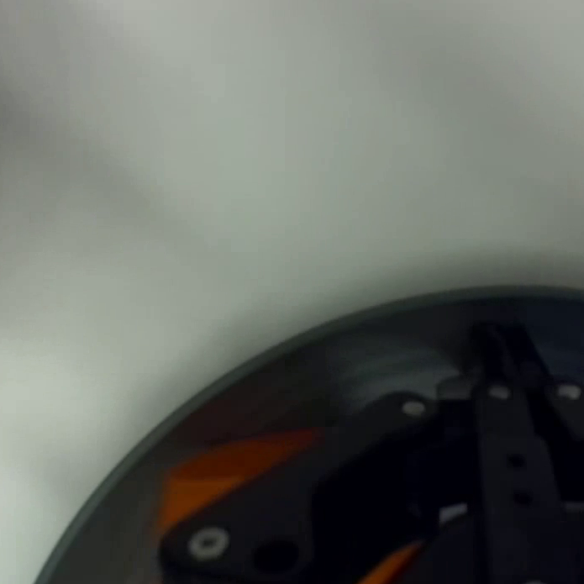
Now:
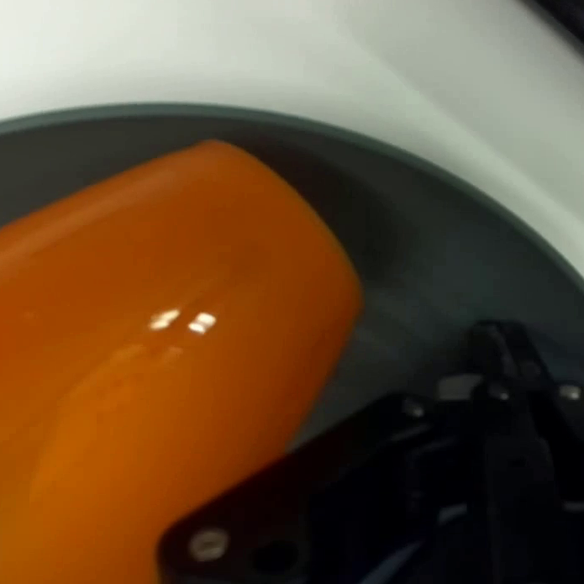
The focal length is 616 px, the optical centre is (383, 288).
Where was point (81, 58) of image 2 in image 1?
out of view
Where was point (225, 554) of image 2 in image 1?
on the gripper
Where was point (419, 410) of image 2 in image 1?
on the gripper
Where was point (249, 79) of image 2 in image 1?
out of view
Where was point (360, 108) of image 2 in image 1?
out of view
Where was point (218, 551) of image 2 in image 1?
on the gripper
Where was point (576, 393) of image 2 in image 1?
on the gripper
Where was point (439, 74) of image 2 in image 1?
out of view
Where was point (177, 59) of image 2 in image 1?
out of view
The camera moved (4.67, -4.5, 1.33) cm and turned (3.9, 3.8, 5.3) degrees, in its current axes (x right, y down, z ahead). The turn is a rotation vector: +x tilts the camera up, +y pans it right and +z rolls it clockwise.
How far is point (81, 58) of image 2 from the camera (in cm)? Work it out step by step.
In image 1: out of view, so can't triangulate
Estimated depth ≈ 15.6 cm
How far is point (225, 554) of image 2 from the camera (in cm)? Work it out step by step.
In image 1: it moves with the camera, so can't triangulate
Estimated depth ≈ 8.5 cm
